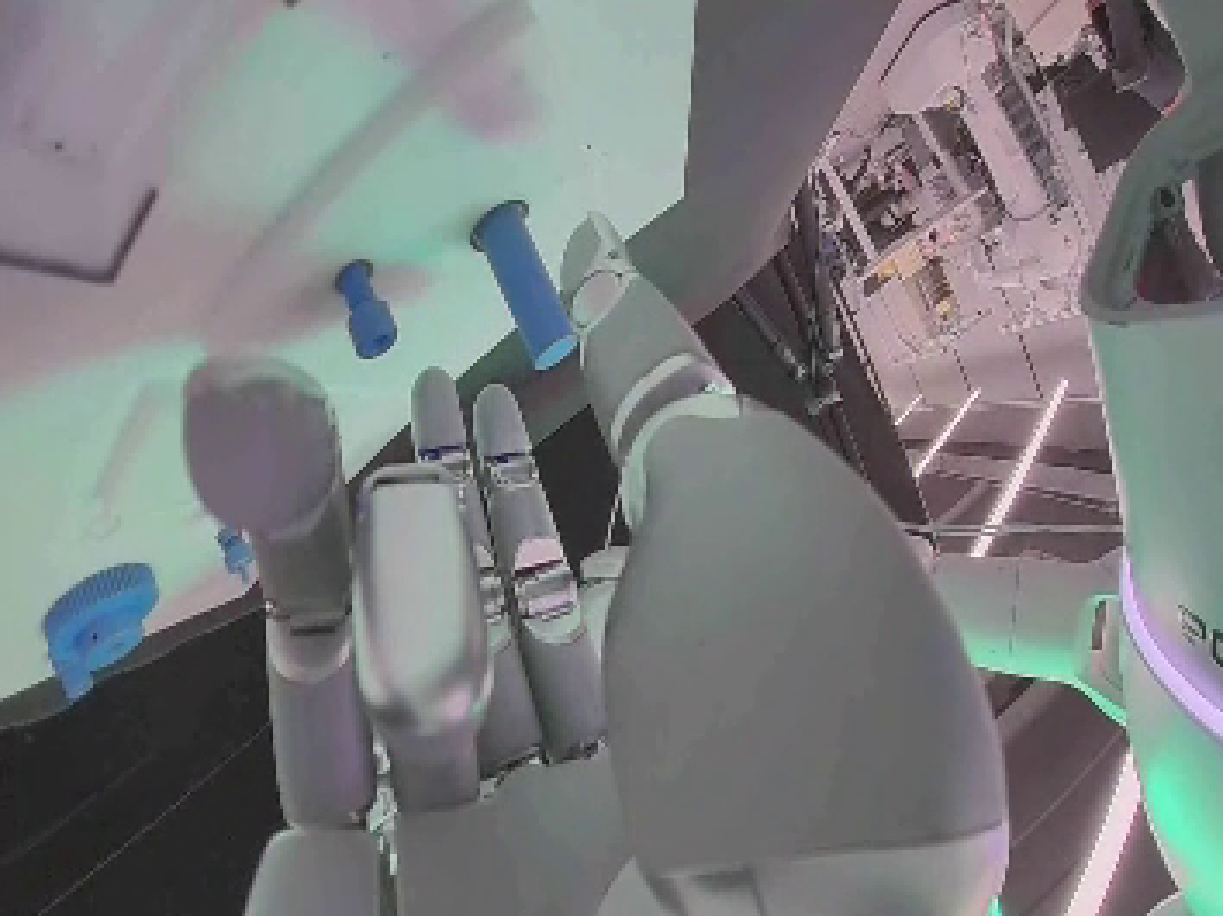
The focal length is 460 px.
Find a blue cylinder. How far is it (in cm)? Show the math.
Position in the image: (502, 236)
Edges: (493, 212), (565, 357)
Size in the image = √((565 - 493)² + (357 - 212)²) = 162 px
Real size ≈ 4.7 cm
Distance = focal length · real size / size in the image = 460 · 4.7 / 162 = 13.3 cm
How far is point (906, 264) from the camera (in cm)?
255.0
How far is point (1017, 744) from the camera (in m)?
2.288
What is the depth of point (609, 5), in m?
0.098
